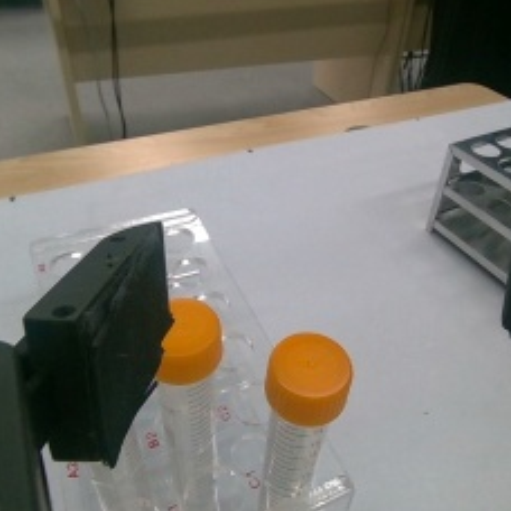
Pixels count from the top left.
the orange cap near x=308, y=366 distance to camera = 11.8 cm
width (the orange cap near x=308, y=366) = 2.0 cm
